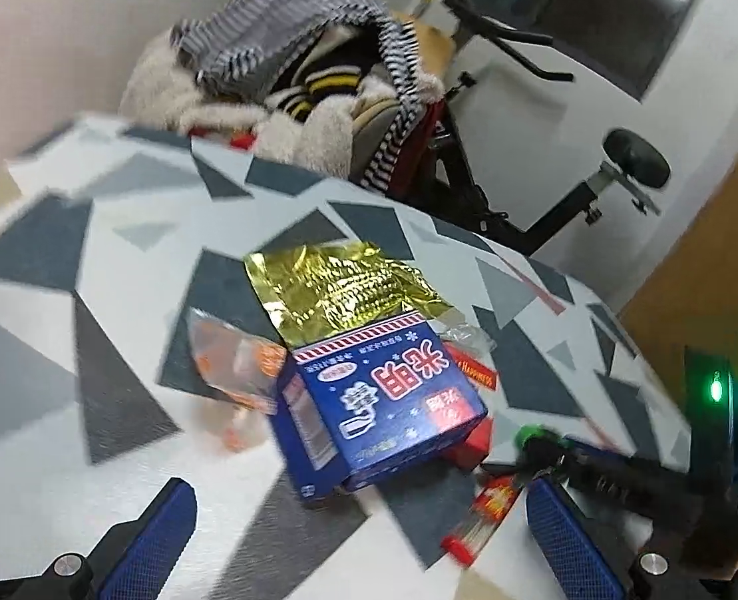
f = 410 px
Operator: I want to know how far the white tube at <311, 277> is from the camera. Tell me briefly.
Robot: I don't see a white tube.
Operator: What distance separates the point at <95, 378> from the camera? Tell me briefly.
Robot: Depth: 0.192 meters.
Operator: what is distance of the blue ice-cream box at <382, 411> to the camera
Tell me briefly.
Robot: About 0.200 meters.
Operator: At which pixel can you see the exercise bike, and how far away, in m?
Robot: <637, 158>, 0.809 meters
